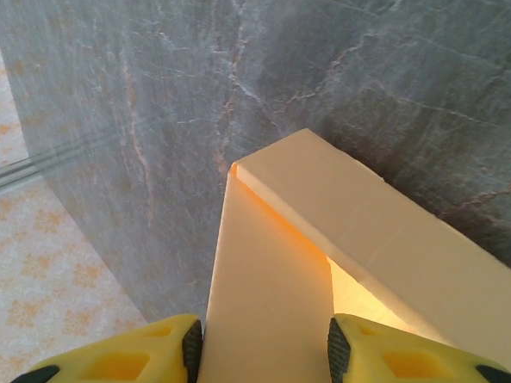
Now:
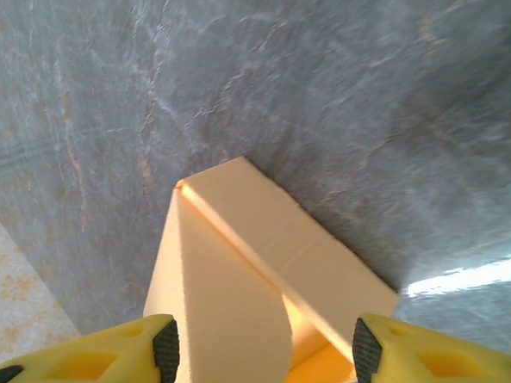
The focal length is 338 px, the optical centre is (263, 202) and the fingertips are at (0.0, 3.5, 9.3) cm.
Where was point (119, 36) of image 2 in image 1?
[194, 13]
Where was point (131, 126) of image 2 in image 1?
[206, 117]
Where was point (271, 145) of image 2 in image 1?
[396, 134]
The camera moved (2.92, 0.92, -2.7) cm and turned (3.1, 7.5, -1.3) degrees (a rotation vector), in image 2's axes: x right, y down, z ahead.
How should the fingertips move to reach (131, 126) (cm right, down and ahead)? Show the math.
Match in image 1: (206, 117)
Lens distortion: small
With the camera's turn undone = (206, 117) rotated by (-3.1, -7.5, 1.3) degrees = (162, 132)
Disparity in x = 162 - 131 = 31 px
Pixels from centre = 162 - 263 = -101 px
Depth = (focal length * move right - pixels from centre * move ahead) / disparity = (338 * 2.92 - (-101) * (-2.7)) / 31 = (986.96 - 272.7) / 31 = 714.26 / 31 = 23.0 cm
Right of the camera = (x - centre x) * depth / focal length = (131 - 263) * 23.0 / 338 = -9.0 cm
Down from the camera = (y - centre y) * depth / focal length = (126 - 202) * 23.0 / 338 = -5.2 cm
Offset = (right, down, depth) - fingertips = (-9.0, -5.2, 23.0) - (0.0, 3.5, 9.3) = (-9.0, -8.7, 13.7) cm
Between the fingers? no
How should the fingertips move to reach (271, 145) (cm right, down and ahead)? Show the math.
Match in image 1: (396, 134)
Lens distortion: small
With the camera's turn undone = (396, 134) rotated by (-3.1, -7.5, 1.3) degrees = (347, 158)
Disparity in x = 347 - 271 = 76 px
Pixels from centre = 347 - 263 = 84 px
Depth = (focal length * move right - pixels from centre * move ahead) / disparity = (338 * 2.92 - 84 * (-2.7)) / 76 = (986.96 - (-226.8)) / 76 = 1213.76 / 76 = 16.0 cm
Right of the camera = (x - centre x) * depth / focal length = (271 - 263) * 16.0 / 338 = 0.4 cm
Down from the camera = (y - centre y) * depth / focal length = (145 - 202) * 16.0 / 338 = -2.7 cm
Offset = (right, down, depth) - fingertips = (0.4, -2.7, 16.0) - (0.0, 3.5, 9.3) = (0.4, -6.2, 6.7) cm
Between the fingers? no
